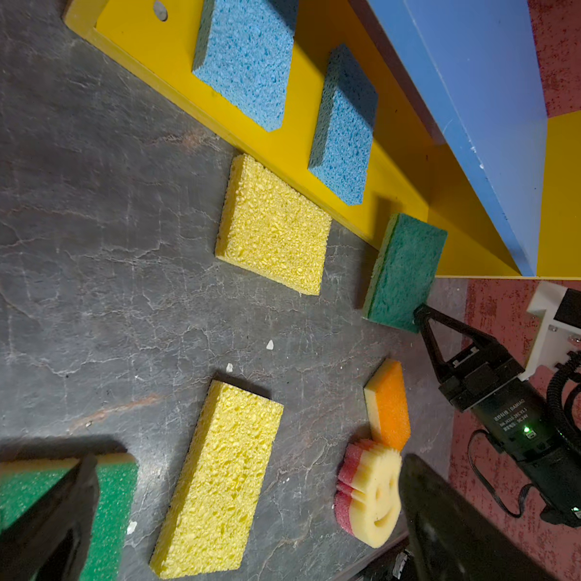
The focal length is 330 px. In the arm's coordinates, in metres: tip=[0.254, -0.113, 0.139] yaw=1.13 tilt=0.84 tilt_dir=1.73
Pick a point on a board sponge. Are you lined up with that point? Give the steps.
Board sponge: pixel (211, 511)
Where the gripper would land if lowered straight down: (90, 377)
Gap right in the image ~ 0.076 m
Gap up in the image ~ -0.102 m
Image right, in the arm's axes = (cos(yaw), sin(yaw)) = (cos(1.13), sin(1.13)) = (0.427, 0.904)
Image up, in the arm's axes = (-sin(yaw), cos(yaw)) = (-0.904, 0.427)
Move = gap right * image right + gap up * image up = 0.076 * (0.427, 0.904) + (-0.102) * (-0.904, 0.427) = (0.125, 0.025) m
New position = tip + move = (0.254, -0.113) + (0.125, 0.025) = (0.379, -0.088) m
Distance to move = sqrt(0.125**2 + 0.025**2) = 0.127 m
Lined up (within 0.02 m)? 0.127 >= 0.02, so no
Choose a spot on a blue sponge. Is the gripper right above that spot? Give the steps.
Blue sponge: pixel (247, 31)
Where the gripper would land if lowered straight down: (90, 377)
Gap right in the image ~ 0.097 m
Gap up in the image ~ 0.215 m
Image right, in the arm's axes = (cos(yaw), sin(yaw)) = (cos(1.13), sin(1.13)) = (0.427, 0.904)
Image up, in the arm's axes = (-sin(yaw), cos(yaw)) = (-0.904, 0.427)
Move = gap right * image right + gap up * image up = 0.097 * (0.427, 0.904) + 0.215 * (-0.904, 0.427) = (-0.153, 0.179) m
New position = tip + move = (0.254, -0.113) + (-0.153, 0.179) = (0.101, 0.066) m
Distance to move = sqrt((-0.153)**2 + 0.179**2) = 0.235 m
Lined up (within 0.02 m)? 0.235 >= 0.02, so no
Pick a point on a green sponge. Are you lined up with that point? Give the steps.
Green sponge: pixel (412, 247)
Where the gripper would land if lowered straight down: (90, 377)
Gap right in the image ~ 0.320 m
Gap up in the image ~ 0.086 m
Image right, in the arm's axes = (cos(yaw), sin(yaw)) = (cos(1.13), sin(1.13)) = (0.427, 0.904)
Image up, in the arm's axes = (-sin(yaw), cos(yaw)) = (-0.904, 0.427)
Move = gap right * image right + gap up * image up = 0.320 * (0.427, 0.904) + 0.086 * (-0.904, 0.427) = (0.059, 0.326) m
New position = tip + move = (0.254, -0.113) + (0.059, 0.326) = (0.313, 0.213) m
Distance to move = sqrt(0.059**2 + 0.326**2) = 0.331 m
Lined up (within 0.02 m)? 0.331 >= 0.02, so no
